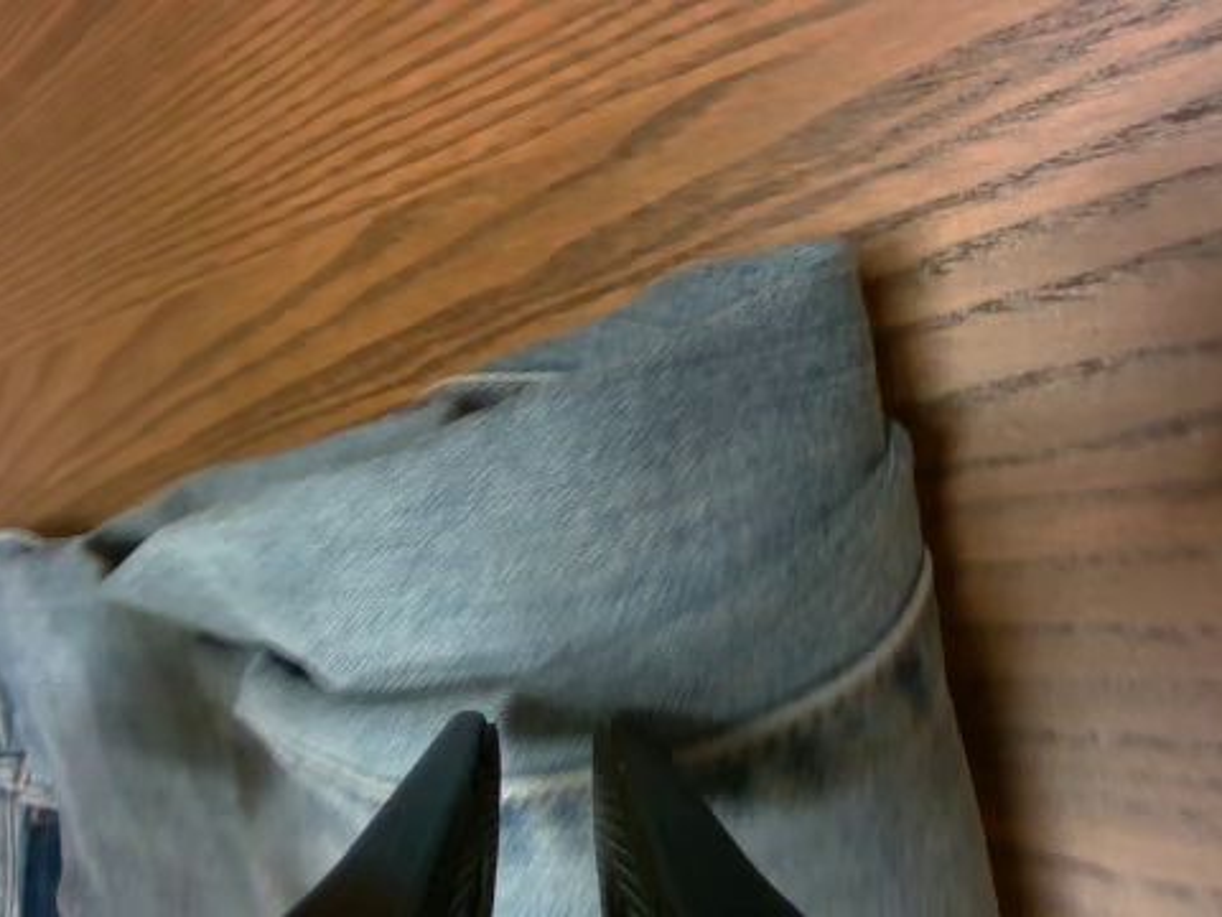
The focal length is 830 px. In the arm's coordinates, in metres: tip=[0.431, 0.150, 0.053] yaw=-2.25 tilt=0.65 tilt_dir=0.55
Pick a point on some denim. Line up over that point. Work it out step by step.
Denim: pixel (576, 510)
Spot straight below the gripper: (647, 673)
Gap right in the image ≈ -0.011 m
Gap up in the image ≈ 0.022 m
Image right, in the arm's axes = (cos(yaw), sin(yaw)) = (cos(-2.25), sin(-2.25)) = (-0.628, -0.778)
Image up, in the arm's axes = (-sin(yaw), cos(yaw)) = (0.778, -0.628)
Move = gap right × image right + gap up × image up = -0.011 × (-0.628, -0.778) + 0.022 × (0.778, -0.628) = (0.024, -0.005) m
New position = tip + move = (0.431, 0.150) + (0.024, -0.005) = (0.455, 0.145) m
Length of the move = √(0.024² + (-0.005)²) = 0.025 m
Lined up to begin with (within 0.02 m)? 0.025 ≥ 0.02, so no
